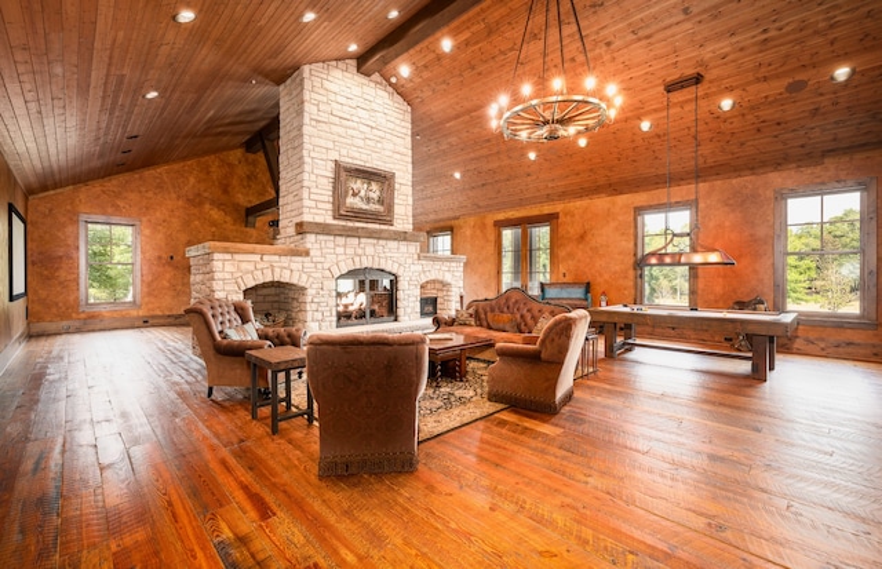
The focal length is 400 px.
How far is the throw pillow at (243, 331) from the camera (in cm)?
421.5
